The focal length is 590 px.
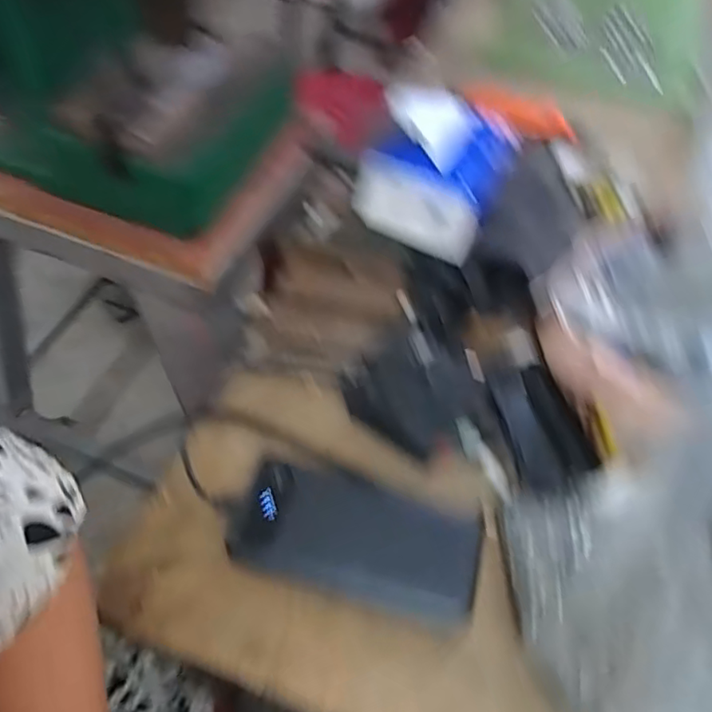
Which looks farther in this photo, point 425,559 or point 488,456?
point 488,456

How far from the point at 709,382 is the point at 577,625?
0.615ft

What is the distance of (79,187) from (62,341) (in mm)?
924

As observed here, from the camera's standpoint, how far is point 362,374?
45.0 cm

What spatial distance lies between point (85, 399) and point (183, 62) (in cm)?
89.7

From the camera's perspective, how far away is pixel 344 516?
0.387m

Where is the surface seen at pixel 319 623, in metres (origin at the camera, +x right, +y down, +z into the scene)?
(-0.022, 0.163, 0.361)

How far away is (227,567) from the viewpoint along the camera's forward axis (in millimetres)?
375

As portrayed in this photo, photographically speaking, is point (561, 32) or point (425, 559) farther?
point (561, 32)

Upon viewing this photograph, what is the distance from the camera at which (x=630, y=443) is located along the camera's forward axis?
0.410m

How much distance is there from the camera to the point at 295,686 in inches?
13.57

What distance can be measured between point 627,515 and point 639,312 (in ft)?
0.547

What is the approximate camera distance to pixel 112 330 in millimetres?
1411

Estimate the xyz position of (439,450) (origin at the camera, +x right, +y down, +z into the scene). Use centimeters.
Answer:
(6.0, 6.8, 42.2)

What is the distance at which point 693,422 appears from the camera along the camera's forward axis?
0.392 metres

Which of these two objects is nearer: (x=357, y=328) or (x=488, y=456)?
(x=488, y=456)

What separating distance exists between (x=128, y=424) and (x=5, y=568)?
1025 millimetres

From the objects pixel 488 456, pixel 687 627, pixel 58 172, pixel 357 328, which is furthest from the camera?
pixel 58 172

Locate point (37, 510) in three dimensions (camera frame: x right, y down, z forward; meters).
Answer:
(-0.145, 0.071, 0.270)

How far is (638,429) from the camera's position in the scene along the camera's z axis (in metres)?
0.411

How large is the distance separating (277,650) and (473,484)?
16.9 cm

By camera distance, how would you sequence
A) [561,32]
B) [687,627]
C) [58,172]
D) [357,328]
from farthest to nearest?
[561,32] → [58,172] → [357,328] → [687,627]

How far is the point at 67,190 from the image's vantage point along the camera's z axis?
0.595 metres
